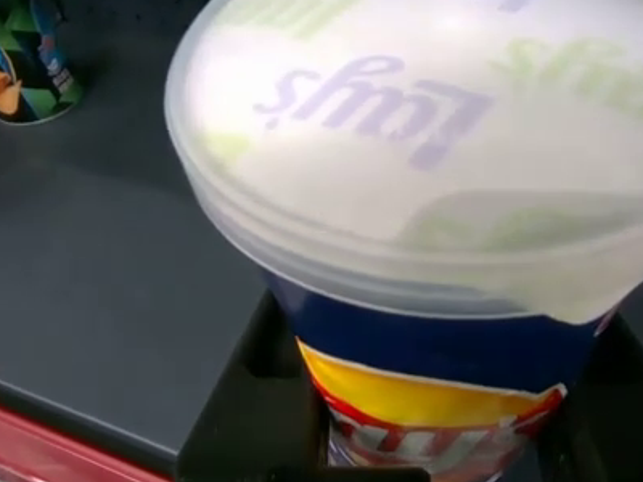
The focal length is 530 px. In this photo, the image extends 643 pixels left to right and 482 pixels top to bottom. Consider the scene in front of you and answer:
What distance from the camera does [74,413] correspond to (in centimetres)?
25.9

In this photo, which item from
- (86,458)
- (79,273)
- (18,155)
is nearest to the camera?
(86,458)

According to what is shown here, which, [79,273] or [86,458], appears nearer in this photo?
[86,458]

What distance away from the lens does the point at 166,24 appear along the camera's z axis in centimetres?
45.9

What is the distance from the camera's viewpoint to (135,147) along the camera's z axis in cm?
37.6

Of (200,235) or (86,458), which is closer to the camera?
(86,458)

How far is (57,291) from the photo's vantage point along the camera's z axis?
307 millimetres

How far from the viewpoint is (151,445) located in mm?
245

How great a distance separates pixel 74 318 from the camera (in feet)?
0.96

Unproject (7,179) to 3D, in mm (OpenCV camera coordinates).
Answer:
(-202, -40, 368)

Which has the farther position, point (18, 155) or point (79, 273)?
point (18, 155)

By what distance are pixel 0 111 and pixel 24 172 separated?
56mm

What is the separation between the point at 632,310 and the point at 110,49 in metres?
0.43

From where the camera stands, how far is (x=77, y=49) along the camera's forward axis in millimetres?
454

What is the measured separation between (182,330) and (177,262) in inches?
1.76

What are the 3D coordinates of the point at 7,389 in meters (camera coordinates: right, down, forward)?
(-0.150, 0.072, 0.273)

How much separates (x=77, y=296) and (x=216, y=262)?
75 millimetres

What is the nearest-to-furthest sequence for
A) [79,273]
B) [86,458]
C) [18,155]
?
[86,458] → [79,273] → [18,155]

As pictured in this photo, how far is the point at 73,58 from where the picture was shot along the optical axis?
0.45 meters

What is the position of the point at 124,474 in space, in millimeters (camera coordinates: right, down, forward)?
(-86, 104, 246)

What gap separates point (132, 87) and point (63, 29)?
0.367ft

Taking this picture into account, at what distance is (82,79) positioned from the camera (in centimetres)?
43.0

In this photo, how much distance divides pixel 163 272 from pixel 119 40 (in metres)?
0.25
